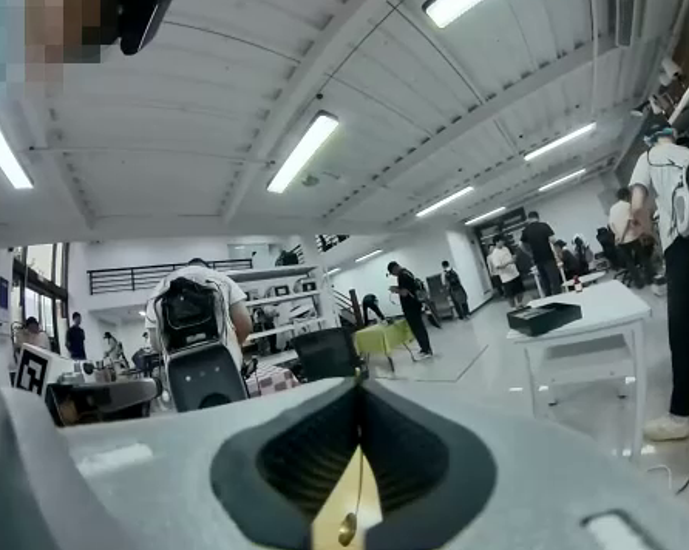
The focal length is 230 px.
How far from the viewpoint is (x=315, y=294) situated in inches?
173.48

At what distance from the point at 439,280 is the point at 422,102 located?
406.0 cm

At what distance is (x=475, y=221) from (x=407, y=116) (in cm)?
395.5

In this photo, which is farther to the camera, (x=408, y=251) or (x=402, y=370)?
(x=408, y=251)

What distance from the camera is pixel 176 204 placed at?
3.002m

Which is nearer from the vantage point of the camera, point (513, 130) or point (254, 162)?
point (254, 162)

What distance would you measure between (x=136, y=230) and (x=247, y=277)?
6.421 feet

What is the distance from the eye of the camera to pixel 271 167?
2.888 metres

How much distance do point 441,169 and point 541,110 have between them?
1.988 metres

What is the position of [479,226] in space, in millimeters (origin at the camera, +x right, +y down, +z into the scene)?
(3460, -1240, 5405)

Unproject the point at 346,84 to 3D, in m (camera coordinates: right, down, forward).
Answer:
(0.006, -1.797, 1.835)

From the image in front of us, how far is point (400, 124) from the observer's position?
8.405 ft

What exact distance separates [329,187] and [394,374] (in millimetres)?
3193

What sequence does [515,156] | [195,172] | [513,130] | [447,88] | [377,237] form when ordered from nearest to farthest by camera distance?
[447,88] → [195,172] → [513,130] → [515,156] → [377,237]

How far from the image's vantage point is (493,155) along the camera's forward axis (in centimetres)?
368.4

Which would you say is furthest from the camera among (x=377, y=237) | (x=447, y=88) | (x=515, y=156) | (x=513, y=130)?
(x=377, y=237)

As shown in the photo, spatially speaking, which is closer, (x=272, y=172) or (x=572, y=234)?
(x=272, y=172)

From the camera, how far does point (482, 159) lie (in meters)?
3.823

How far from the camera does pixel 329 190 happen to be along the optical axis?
3960 millimetres

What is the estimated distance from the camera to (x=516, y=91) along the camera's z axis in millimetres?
1937

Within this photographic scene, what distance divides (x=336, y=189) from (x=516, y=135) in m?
3.345

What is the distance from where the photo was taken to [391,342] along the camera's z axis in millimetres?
3612

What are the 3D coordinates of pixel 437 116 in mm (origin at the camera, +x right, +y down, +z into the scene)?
(1171, -2008, 2488)
